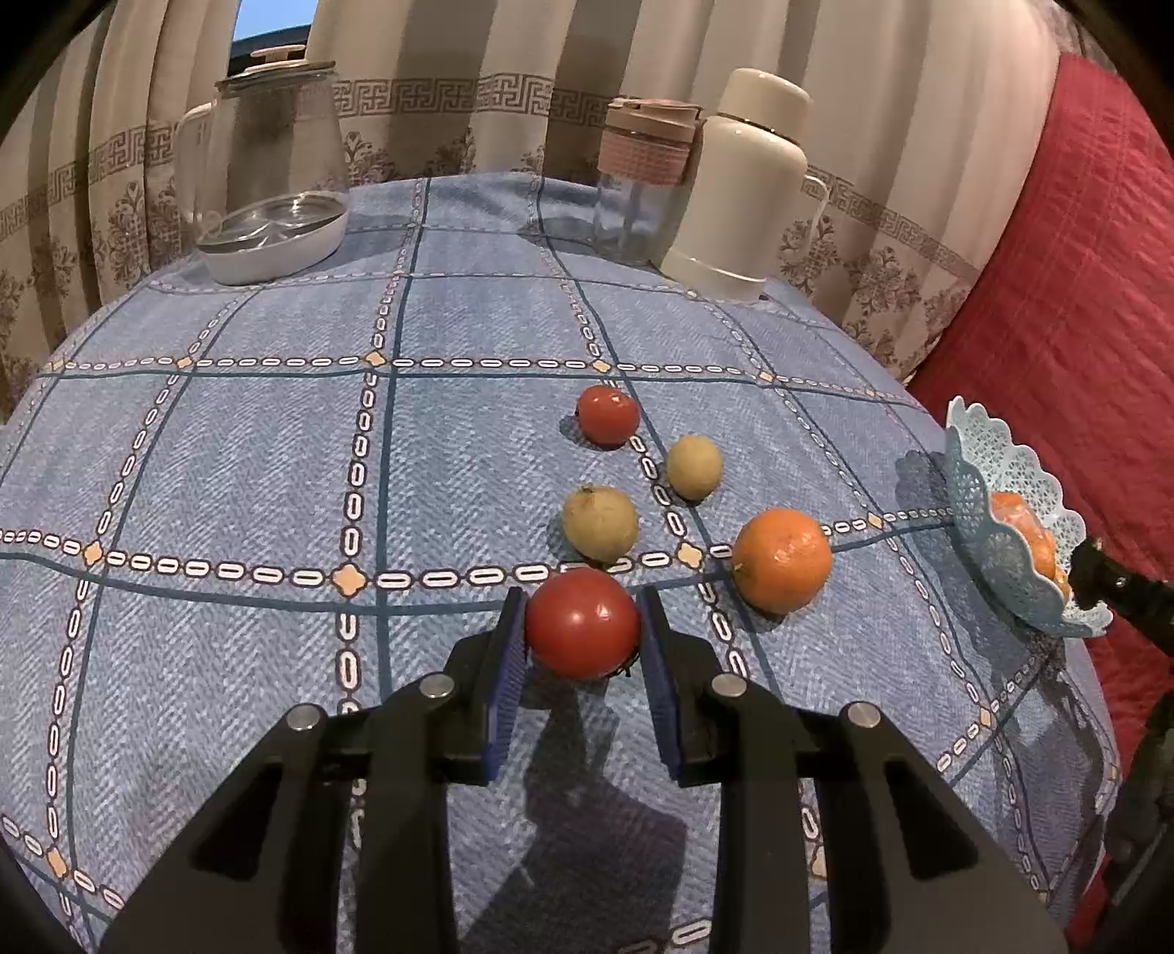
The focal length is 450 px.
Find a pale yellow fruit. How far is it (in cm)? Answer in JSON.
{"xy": [601, 525], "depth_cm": 15.2}
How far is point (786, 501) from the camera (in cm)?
20.8
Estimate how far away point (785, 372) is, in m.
0.31
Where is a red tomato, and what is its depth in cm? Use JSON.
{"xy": [580, 617], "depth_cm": 10.5}
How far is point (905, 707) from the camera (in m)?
0.14
